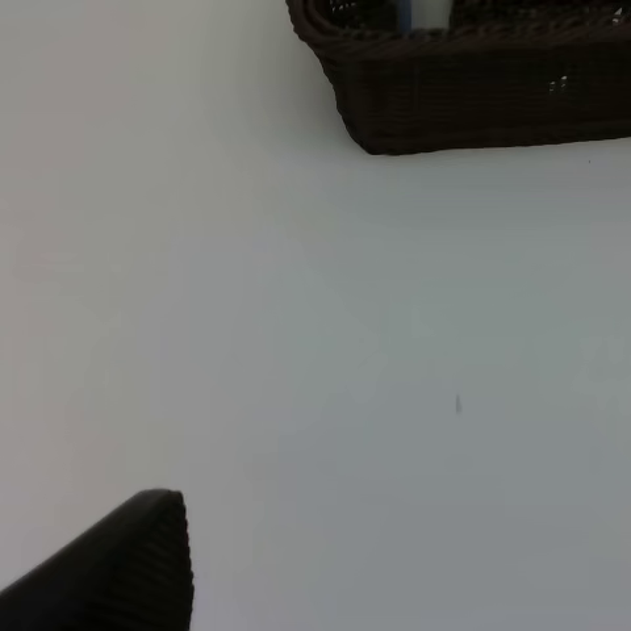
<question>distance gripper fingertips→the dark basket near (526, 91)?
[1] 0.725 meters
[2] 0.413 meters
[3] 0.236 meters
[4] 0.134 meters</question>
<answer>[2] 0.413 meters</answer>
